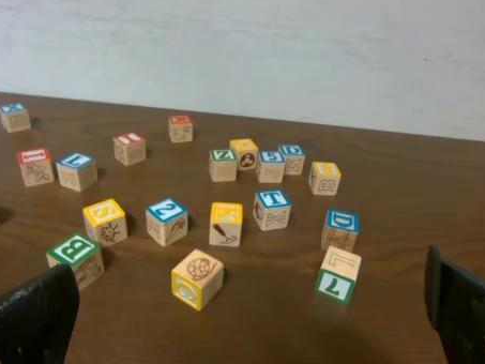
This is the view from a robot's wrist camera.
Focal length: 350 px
If the wooden block at (198,272) is tapped gently on its left side as the camera sees it, so it shifts a bit, are the green block at (333,285) and the wooden block at (198,272) further apart or closer together afterwards?
Closer together.
Using pixel coordinates with the origin at the top-left corner, does the wooden block at (198,272) have a larger x value than the green block at (333,285)?
No.
